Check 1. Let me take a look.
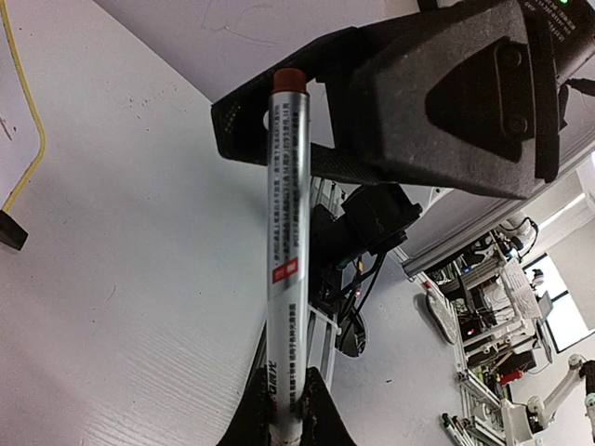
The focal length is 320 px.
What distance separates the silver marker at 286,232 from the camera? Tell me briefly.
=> The camera is 2.9 inches from the silver marker at 286,232.
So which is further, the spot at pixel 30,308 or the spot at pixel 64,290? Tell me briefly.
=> Looks like the spot at pixel 64,290.
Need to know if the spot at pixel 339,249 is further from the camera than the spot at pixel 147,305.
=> yes
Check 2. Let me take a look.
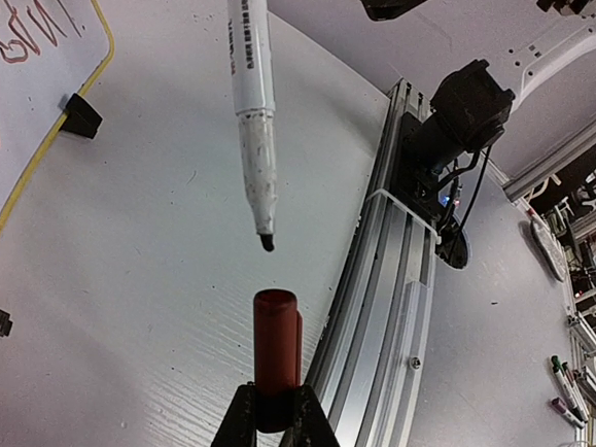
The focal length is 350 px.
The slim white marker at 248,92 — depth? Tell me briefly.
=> About 2.9 inches.
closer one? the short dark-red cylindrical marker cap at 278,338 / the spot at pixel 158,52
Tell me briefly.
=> Going with the short dark-red cylindrical marker cap at 278,338.
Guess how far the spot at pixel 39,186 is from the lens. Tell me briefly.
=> Approximately 7.6 inches.
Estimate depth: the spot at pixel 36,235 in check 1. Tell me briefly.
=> Somewhere near 7.9 inches.
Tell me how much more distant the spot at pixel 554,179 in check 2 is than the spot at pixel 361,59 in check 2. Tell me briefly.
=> Around 25.2 inches, I think.
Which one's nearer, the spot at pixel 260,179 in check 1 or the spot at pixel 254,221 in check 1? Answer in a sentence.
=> The spot at pixel 254,221 in check 1 is the nearer one.
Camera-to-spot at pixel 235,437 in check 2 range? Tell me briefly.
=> 2.6 inches, roughly.
